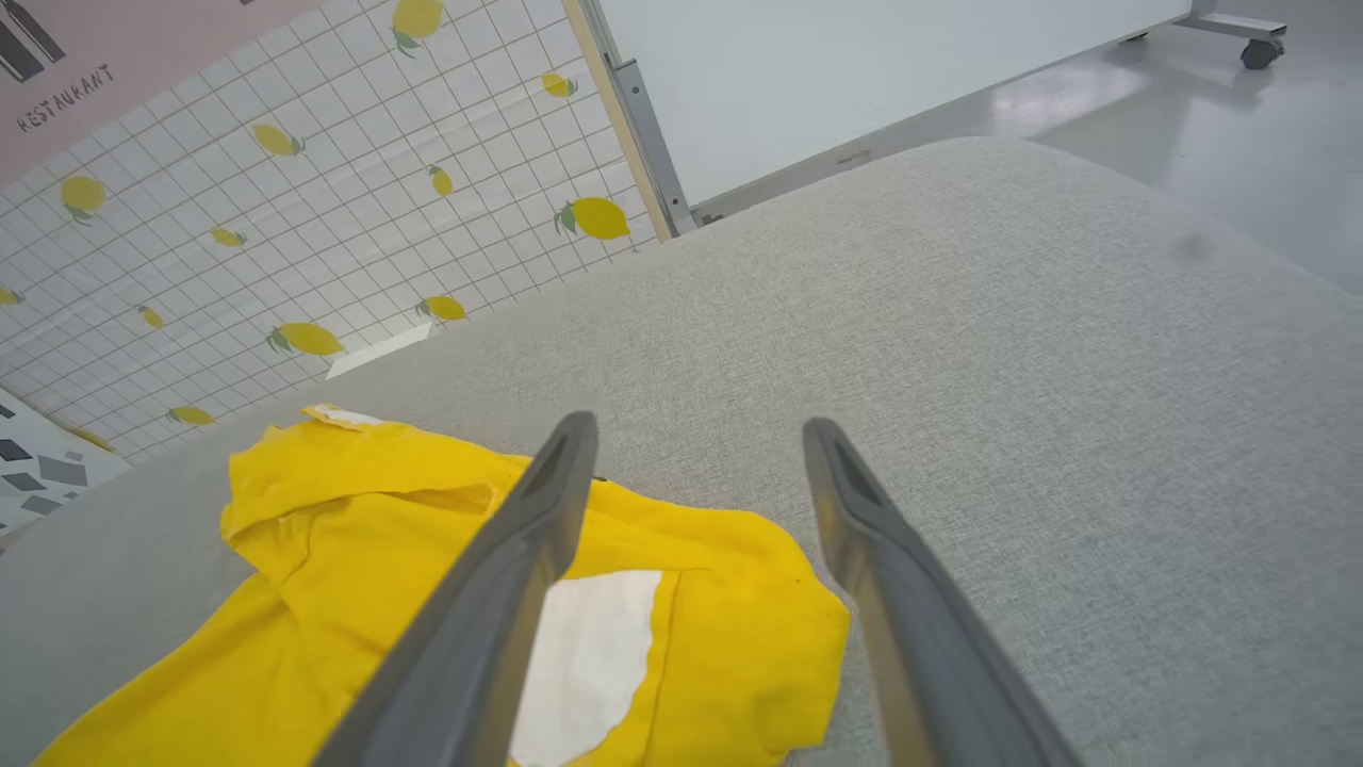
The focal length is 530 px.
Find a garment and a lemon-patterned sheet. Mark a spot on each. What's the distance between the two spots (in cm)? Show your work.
Garment: pixel (366, 496), depth ≈ 26.0 cm
Lemon-patterned sheet: pixel (371, 182), depth ≈ 79.5 cm
Gap across the image ≈ 48.3 cm
Depth gap = 79.5 - 26.0 = 53.5 cm
Distance = √(gap across the image² + depth gap²) = √(48.3² + 53.5²) = 72.1 cm
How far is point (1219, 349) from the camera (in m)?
0.222
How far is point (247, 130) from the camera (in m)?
0.721
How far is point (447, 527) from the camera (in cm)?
24.4
